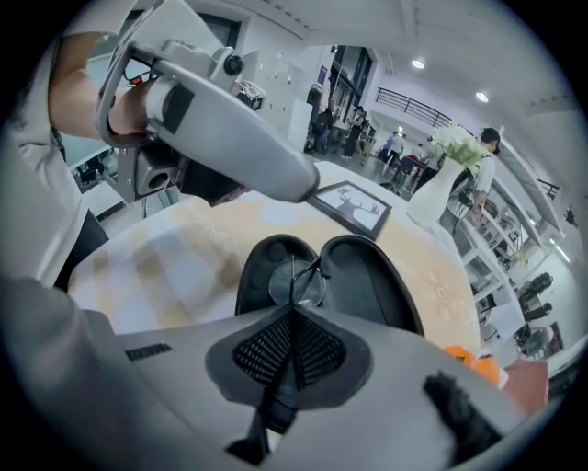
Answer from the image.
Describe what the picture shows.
A wrist or gripper camera looks over a cloth-covered table with a dark two-lobed object, a framed picture and a vase of flowers, while a grey robotic device with someone's arm in it reaches in from the left and people stand in the background.
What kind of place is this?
A large indoor workspace
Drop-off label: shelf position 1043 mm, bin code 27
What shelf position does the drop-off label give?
The label gives a shelf position of 1043 mm.
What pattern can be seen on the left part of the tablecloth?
It has a checked pattern in pale yellow and white.
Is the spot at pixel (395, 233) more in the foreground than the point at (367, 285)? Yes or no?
no
